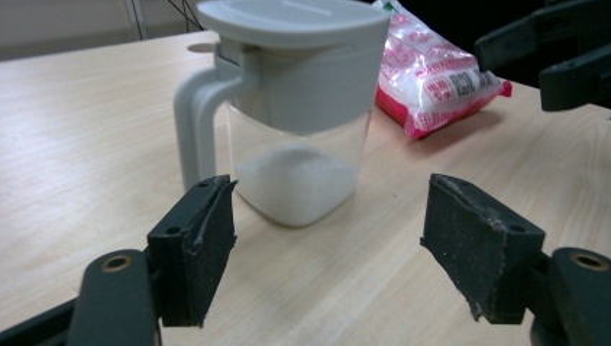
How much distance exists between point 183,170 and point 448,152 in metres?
0.217

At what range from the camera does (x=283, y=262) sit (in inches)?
6.73

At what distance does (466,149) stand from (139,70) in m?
0.369

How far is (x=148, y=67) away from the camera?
384mm

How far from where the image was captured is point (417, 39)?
0.347 meters

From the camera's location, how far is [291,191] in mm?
174

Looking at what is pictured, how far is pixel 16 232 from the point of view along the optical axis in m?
0.175

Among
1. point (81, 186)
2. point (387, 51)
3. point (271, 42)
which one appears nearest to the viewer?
point (271, 42)

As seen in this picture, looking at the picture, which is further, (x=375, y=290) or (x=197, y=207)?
(x=375, y=290)

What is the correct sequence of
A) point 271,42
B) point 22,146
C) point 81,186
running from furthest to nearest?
point 22,146, point 81,186, point 271,42

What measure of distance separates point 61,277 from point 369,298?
15.4 centimetres

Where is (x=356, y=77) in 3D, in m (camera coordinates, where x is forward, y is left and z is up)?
(0.145, -0.024, 0.044)

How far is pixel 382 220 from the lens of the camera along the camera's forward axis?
20.1cm

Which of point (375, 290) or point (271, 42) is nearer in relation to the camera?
point (271, 42)

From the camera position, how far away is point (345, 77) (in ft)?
0.459

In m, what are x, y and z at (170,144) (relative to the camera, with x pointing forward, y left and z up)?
(0.254, 0.110, 0.023)

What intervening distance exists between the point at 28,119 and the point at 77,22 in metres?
1.383

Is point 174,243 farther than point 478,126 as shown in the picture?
No

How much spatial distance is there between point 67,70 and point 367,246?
39.3 centimetres

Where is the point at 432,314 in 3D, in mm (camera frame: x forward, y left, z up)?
(152, -62, -69)

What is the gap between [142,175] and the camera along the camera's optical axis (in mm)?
221

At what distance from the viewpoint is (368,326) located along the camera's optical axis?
0.478ft

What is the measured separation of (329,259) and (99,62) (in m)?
0.388
